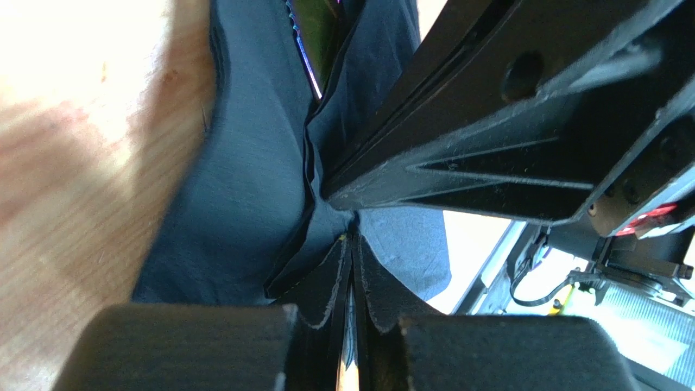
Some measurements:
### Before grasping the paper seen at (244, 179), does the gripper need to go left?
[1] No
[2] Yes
2

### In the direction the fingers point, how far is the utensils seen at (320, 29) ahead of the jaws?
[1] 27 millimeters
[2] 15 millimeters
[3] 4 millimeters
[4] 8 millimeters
1

